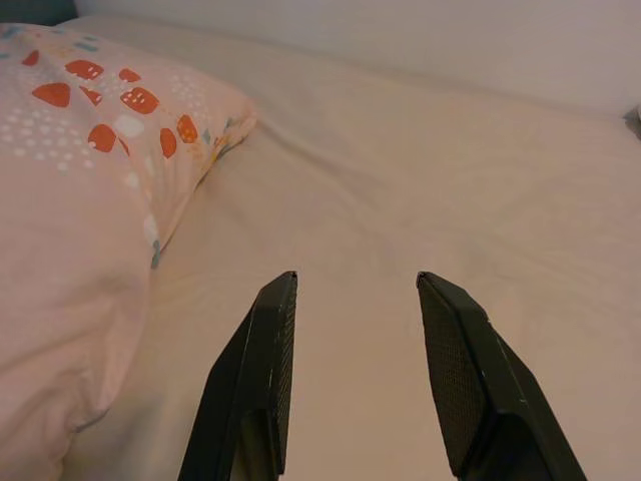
Query: what depth is the spot at pixel column 26, row 345 at
Result: Approx. 0.248m.
Query: Please tell me the depth of the spot at pixel column 264, row 213 as seen from the camera.
Result: Approx. 0.529m.
Query: What depth would a depth sensor at the camera report for the spot at pixel column 486, row 269?
Result: Approx. 0.525m.
Query: Given the spot at pixel column 594, row 342 and the spot at pixel column 70, row 141, return the one farther from the camera.
Result: The spot at pixel column 594, row 342.
